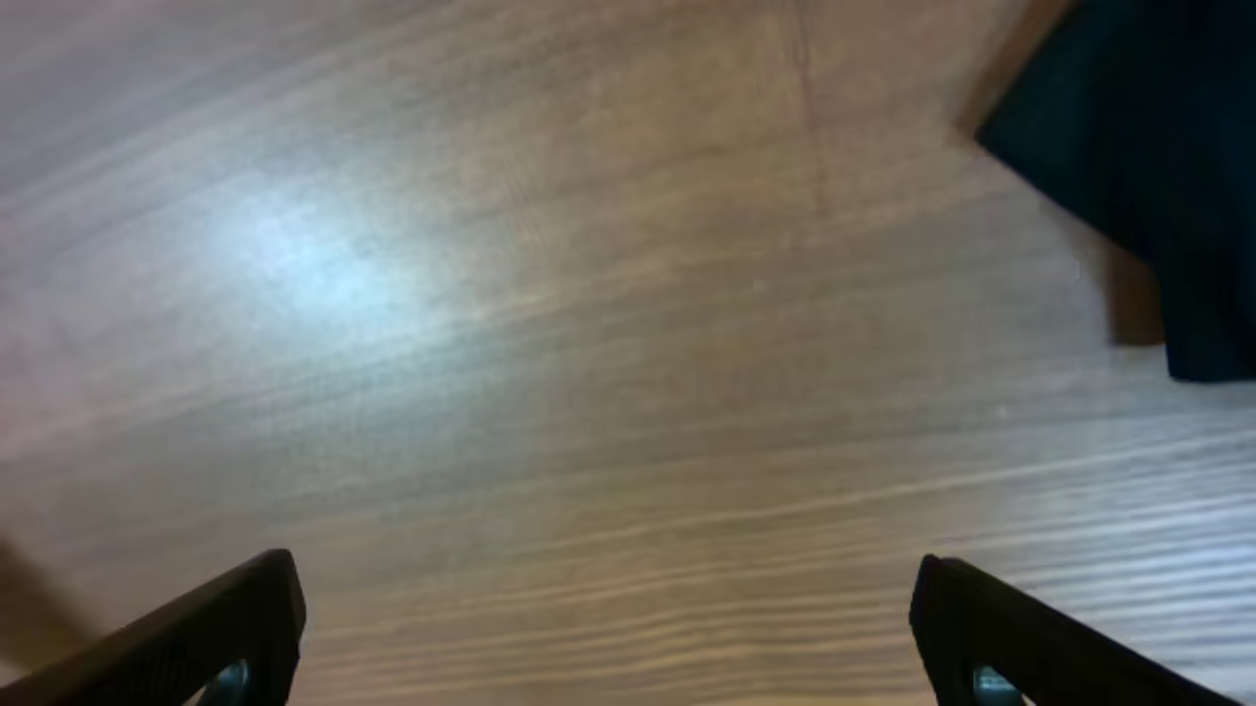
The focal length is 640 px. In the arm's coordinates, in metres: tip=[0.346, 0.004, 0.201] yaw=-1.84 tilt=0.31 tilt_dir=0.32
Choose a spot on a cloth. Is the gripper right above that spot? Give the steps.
Cloth: at (1119, 126)
Where the gripper would land: (703, 349)
Gap right in the image: about 0.152 m
Gap up in the image: about 0.094 m
Image right, in the arm's axes = (cos(yaw), sin(yaw)) = (cos(-1.84), sin(-1.84)) = (-0.266, -0.964)
Image up, in the arm's axes = (-sin(yaw), cos(yaw)) = (0.964, -0.266)
Move = gap right * image right + gap up * image up = 0.152 * (-0.266, -0.964) + 0.094 * (0.964, -0.266) = (0.050, -0.172) m
Goal = tip + move = (0.346, 0.004) + (0.050, -0.172) = (0.396, -0.168) m
Distance to move = sqrt(0.050^2 + (-0.172)^2) = 0.179 m
Lined up (within 0.02 m)? 0.179 >= 0.02, so no
